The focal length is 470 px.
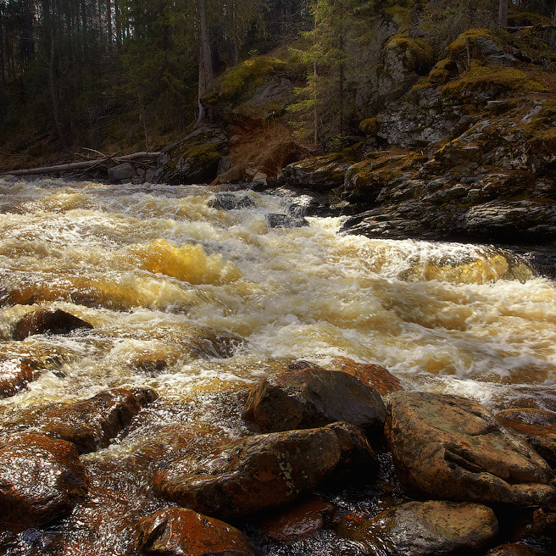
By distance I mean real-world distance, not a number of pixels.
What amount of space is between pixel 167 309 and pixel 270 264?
3.33m

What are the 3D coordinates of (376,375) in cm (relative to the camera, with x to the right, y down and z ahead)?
(113, 113, 541)

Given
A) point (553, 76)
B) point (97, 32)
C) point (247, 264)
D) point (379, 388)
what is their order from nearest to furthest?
point (379, 388) < point (247, 264) < point (553, 76) < point (97, 32)

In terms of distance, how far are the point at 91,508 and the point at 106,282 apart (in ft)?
15.2

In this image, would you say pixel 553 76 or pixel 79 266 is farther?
pixel 553 76

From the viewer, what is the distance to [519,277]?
9184mm

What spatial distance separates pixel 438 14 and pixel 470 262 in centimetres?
1258

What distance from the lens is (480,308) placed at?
7.99 m

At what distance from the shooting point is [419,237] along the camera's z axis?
36.8ft

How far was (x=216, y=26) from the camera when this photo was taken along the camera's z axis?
2584 cm

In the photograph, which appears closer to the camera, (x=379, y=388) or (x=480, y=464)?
(x=480, y=464)

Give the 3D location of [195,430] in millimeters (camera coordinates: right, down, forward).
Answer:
(-743, 1366, 4173)

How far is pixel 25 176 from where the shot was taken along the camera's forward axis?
20797mm

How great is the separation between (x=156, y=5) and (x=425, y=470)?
2870cm

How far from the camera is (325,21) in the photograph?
16.5 metres

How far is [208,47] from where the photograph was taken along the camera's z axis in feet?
76.7

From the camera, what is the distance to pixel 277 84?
72.5 feet

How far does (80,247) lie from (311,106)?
11.4 meters

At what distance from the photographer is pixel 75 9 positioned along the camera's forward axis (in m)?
32.9

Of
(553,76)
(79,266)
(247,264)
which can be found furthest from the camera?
(553,76)

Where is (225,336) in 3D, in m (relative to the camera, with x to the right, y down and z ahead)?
(-0.71, 0.80, 6.38)

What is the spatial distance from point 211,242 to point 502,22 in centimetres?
1325

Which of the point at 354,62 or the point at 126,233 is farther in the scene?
the point at 354,62
